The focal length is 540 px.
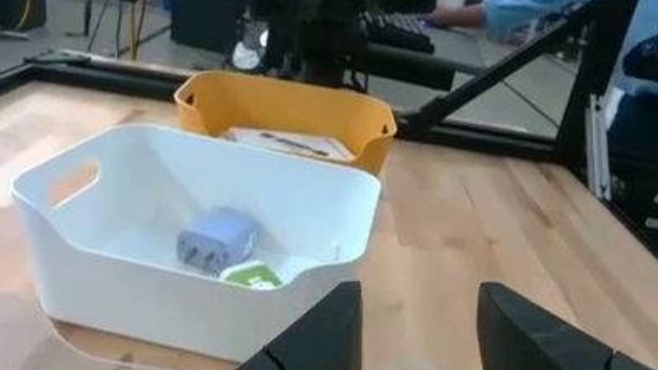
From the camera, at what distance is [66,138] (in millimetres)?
574

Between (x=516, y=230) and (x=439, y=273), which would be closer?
(x=439, y=273)

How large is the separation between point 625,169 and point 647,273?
0.323m

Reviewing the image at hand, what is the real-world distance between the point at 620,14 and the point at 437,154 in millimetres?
292

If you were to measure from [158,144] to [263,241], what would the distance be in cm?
10.5

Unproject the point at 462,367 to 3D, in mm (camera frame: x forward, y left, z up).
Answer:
(328, -84, -114)

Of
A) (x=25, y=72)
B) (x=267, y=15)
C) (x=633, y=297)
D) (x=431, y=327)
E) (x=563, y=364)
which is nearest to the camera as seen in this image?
(x=563, y=364)

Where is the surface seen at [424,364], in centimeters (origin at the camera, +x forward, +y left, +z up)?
(31.7, -5.8, -10.8)

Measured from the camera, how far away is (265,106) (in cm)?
60.8

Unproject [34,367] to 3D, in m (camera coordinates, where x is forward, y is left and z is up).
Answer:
(0.281, 0.148, -0.093)

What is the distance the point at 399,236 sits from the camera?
473 mm

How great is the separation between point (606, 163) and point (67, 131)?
642 millimetres

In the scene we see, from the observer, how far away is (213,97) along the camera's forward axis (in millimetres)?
590

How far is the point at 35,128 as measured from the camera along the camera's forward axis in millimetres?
585

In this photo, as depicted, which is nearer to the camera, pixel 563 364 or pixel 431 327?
pixel 563 364

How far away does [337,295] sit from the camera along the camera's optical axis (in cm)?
9.8

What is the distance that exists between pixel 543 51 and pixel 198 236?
53.3cm

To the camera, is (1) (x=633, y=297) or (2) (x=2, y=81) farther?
(2) (x=2, y=81)

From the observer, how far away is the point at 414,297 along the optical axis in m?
0.389

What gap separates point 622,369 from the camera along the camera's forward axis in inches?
2.55

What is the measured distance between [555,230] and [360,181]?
25.3 centimetres

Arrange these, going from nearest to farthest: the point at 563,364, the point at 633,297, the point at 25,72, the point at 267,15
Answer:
1. the point at 563,364
2. the point at 633,297
3. the point at 267,15
4. the point at 25,72

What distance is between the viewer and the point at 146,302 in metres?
0.310
